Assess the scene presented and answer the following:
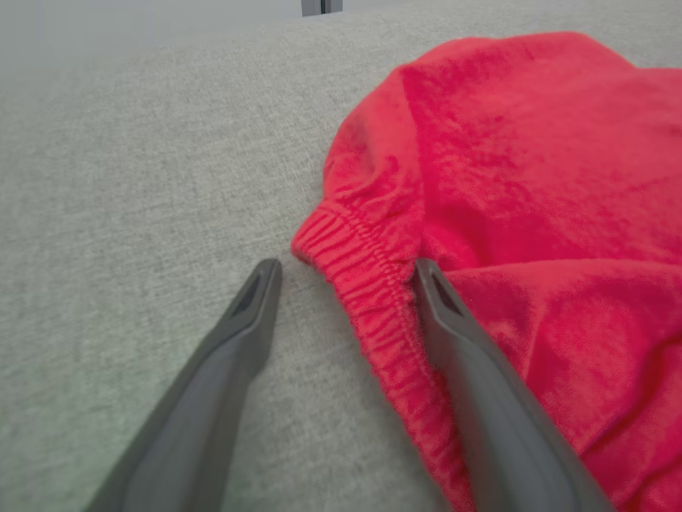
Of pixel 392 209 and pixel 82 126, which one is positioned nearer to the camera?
pixel 392 209

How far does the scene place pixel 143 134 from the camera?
5.28 inches

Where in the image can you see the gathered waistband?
(366, 284)

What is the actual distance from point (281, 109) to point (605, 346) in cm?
13.6

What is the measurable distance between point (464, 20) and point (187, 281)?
213 millimetres

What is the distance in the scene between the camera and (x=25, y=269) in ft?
0.328

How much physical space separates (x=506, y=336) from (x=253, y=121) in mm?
118

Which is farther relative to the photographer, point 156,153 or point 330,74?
point 330,74

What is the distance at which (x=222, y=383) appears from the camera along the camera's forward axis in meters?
0.066

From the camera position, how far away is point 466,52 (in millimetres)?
129

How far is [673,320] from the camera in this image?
0.286 feet

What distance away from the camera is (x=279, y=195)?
0.375ft

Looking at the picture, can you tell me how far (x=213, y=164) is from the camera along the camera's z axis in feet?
0.403

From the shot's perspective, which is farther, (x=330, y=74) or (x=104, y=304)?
(x=330, y=74)

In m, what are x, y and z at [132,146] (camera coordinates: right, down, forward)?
(-0.077, -0.041, 0.130)

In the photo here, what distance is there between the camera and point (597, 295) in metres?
0.089

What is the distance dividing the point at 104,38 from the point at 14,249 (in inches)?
18.60

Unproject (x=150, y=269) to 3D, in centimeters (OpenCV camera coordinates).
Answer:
(-5.3, 0.4, 9.9)
